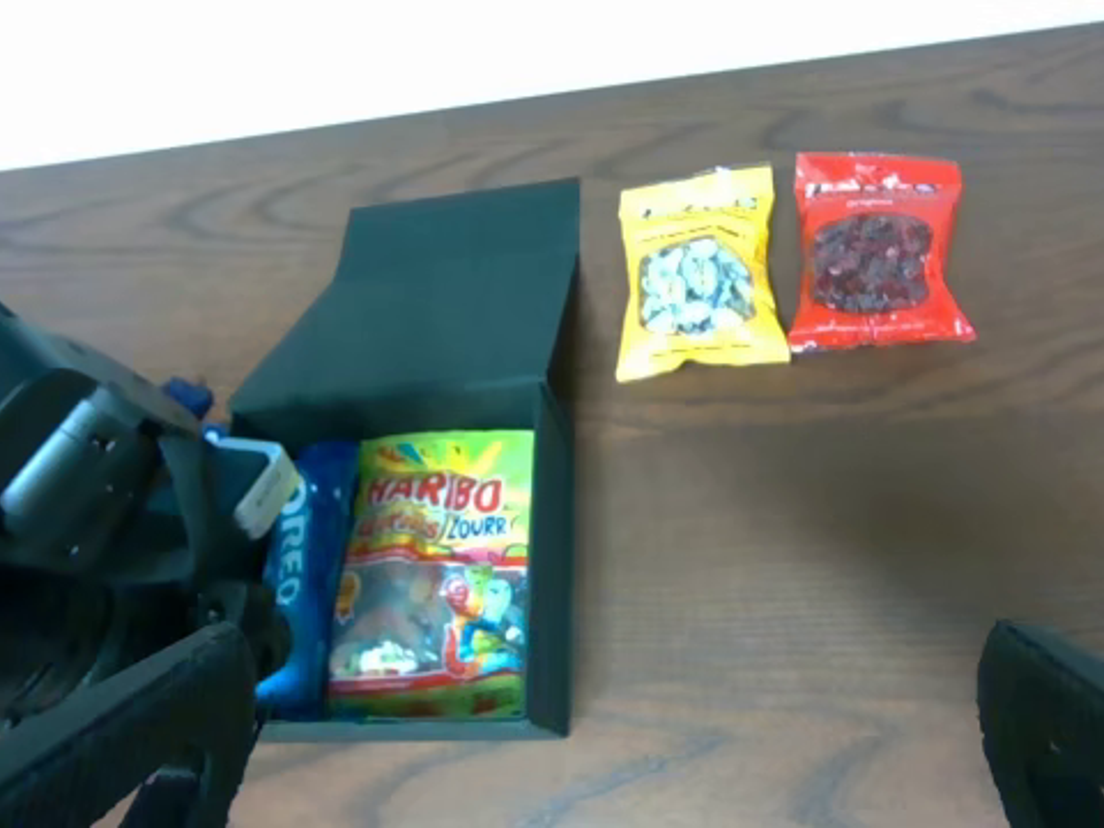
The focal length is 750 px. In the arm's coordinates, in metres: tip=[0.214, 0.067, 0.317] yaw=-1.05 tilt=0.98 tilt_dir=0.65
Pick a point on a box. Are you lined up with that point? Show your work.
Box: pixel (415, 353)
Spot straight below the gripper: (731, 812)
Gap right in the image ≈ -0.173 m
Gap up in the image ≈ 0.250 m
Image right, in the arm's axes = (cos(yaw), sin(yaw)) = (cos(-1.05), sin(-1.05)) = (0.498, -0.867)
Image up, in the arm's axes = (-sin(yaw), cos(yaw)) = (0.867, 0.498)
Move = gap right × image right + gap up × image up = -0.173 × (0.498, -0.867) + 0.250 × (0.867, 0.498) = (0.131, 0.274) m
Target = tip + move = (0.214, 0.067) + (0.131, 0.274) = (0.345, 0.341) m
Distance to move = √(0.131² + 0.274²) = 0.304 m
Lined up (within 0.02 m)? 0.304 ≥ 0.02, so no
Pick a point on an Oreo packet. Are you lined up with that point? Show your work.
Oreo packet: pixel (313, 527)
Spot straight below the gripper: (731, 812)
Gap right in the image ≈ -0.236 m
Gap up in the image ≈ 0.149 m
Image right, in the arm's axes = (cos(yaw), sin(yaw)) = (cos(-1.05), sin(-1.05)) = (0.498, -0.867)
Image up, in the arm's axes = (-sin(yaw), cos(yaw)) = (0.867, 0.498)
Move = gap right × image right + gap up × image up = -0.236 × (0.498, -0.867) + 0.149 × (0.867, 0.498) = (0.012, 0.279) m
Target = tip + move = (0.214, 0.067) + (0.012, 0.279) = (0.226, 0.346) m
Distance to move = √(0.012² + 0.279²) = 0.279 m
Lined up (within 0.02 m)? 0.279 ≥ 0.02, so no
